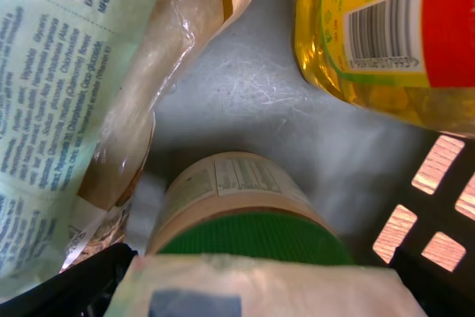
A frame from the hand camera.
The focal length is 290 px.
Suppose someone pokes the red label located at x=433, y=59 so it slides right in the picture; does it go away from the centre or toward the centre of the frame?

Away from the centre.

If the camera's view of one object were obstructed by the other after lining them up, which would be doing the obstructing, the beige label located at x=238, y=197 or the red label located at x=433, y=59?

The red label.

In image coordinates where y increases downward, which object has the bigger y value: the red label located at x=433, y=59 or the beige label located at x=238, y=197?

The beige label.

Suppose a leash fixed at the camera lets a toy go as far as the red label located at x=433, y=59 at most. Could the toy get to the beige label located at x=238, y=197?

No.

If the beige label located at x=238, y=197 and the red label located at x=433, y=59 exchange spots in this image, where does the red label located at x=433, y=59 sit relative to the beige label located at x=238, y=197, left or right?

Left.

